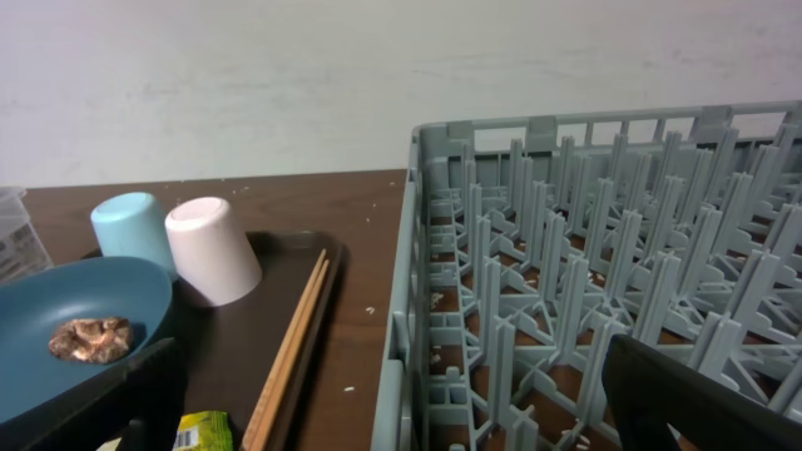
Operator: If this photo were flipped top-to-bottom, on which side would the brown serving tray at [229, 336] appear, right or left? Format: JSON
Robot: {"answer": "left"}
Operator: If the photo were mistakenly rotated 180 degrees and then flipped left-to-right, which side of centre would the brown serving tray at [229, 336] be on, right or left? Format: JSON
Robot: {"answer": "left"}
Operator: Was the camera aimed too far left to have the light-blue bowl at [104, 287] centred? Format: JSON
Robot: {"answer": "no"}
